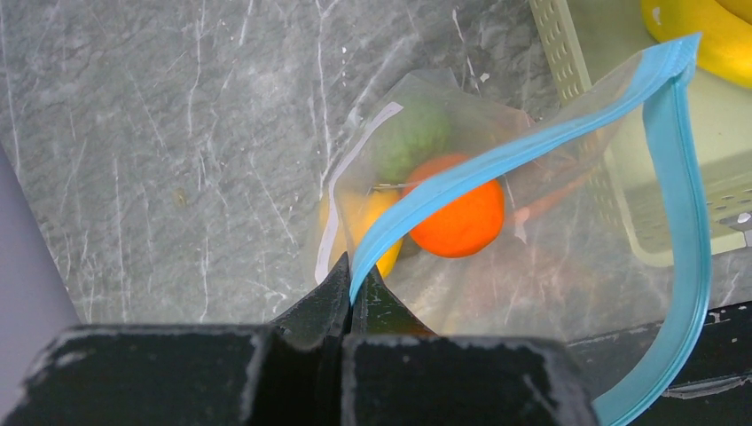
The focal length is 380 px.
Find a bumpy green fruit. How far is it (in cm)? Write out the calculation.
Position in the image: (411, 138)
Opposite edges: (375, 159), (442, 110)
Size in pixels = √((442 − 375)² + (159 − 110)²) = 83 px
Real size ≈ 7.4 cm
Depth = focal length × real size ÷ size in pixels = 380 × 7.4 ÷ 83 = 33.9 cm
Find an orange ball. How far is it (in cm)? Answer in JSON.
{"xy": [460, 228], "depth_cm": 25.4}
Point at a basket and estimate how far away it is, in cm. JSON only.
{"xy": [612, 33], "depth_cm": 30.9}
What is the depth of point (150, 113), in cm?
39.0
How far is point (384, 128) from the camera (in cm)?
35.1
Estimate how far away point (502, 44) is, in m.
0.325
